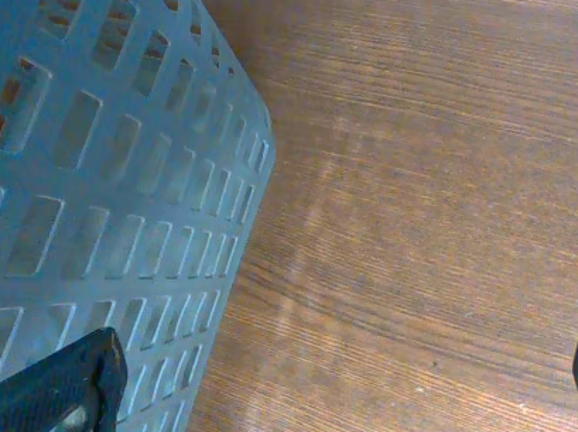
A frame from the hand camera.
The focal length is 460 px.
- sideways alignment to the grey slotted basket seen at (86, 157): Left 9.3 centimetres.
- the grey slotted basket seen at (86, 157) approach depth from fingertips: 7.7 centimetres.
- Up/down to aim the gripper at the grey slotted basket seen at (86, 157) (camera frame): Up.
